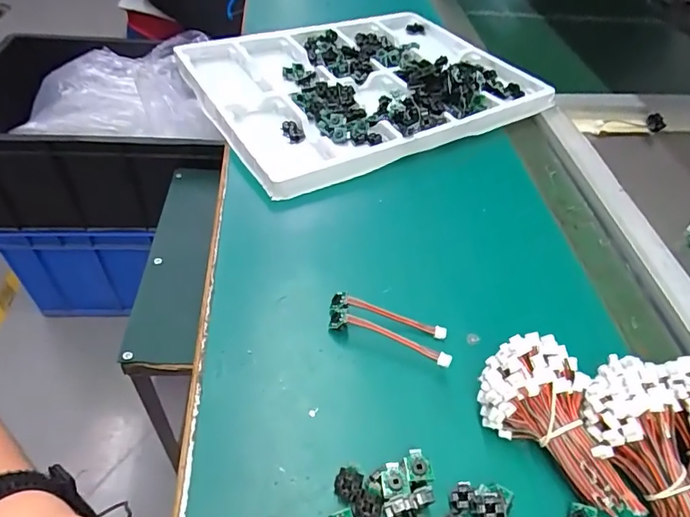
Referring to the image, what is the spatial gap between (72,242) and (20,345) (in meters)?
0.432

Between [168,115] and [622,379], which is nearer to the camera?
[622,379]

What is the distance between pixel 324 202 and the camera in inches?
17.82

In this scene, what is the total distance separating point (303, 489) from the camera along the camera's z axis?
271 mm

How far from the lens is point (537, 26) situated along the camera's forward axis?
3.768ft

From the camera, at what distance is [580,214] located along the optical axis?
1.520 ft

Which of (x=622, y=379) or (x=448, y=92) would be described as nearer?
(x=622, y=379)

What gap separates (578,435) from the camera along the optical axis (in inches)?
10.77

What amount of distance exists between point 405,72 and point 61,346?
1156mm

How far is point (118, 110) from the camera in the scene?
956 mm

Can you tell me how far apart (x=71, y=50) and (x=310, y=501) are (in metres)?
1.231

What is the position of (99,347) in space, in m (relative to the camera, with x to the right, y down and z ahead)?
(-0.648, 0.235, 1.279)

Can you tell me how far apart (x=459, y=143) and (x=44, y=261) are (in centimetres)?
96.1

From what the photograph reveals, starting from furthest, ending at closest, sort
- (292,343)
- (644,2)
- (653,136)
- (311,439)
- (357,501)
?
(644,2) > (653,136) > (292,343) > (311,439) > (357,501)

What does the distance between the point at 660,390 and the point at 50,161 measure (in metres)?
0.966

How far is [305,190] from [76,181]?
2.168ft

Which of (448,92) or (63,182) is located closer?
(448,92)

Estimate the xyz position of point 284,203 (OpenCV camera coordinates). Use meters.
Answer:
(-0.055, -0.050, 0.438)

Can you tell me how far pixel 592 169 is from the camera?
48.6cm

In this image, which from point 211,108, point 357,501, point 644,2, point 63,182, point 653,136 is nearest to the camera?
point 357,501

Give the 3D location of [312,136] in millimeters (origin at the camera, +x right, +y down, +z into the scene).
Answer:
(-33, -126, 496)

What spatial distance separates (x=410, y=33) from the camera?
0.712 meters

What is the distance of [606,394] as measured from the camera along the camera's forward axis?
0.912ft
